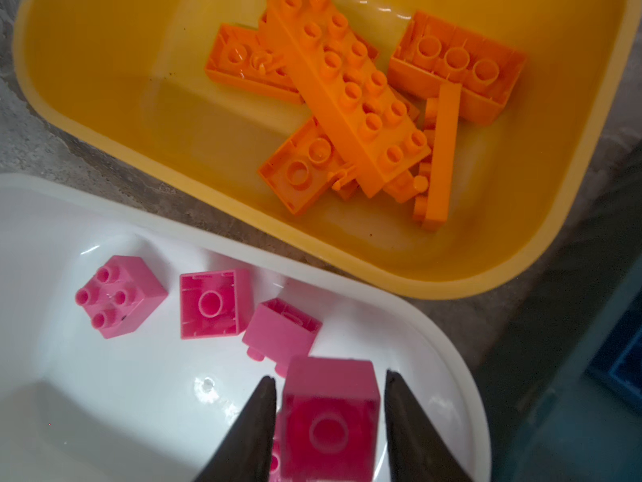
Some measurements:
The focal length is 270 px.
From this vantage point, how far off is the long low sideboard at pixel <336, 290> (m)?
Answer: This image doesn't seem to have a long low sideboard in it.
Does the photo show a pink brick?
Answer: Yes
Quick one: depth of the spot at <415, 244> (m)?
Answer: Around 0.151 meters
